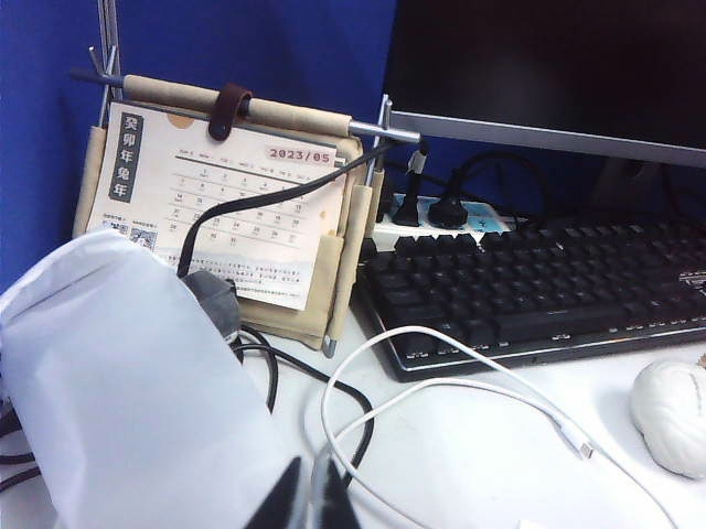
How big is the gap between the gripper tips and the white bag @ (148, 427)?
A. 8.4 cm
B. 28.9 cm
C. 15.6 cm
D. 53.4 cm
C
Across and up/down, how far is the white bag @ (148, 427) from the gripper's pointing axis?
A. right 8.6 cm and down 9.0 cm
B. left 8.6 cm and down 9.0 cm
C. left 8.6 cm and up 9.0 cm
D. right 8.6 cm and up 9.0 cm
B
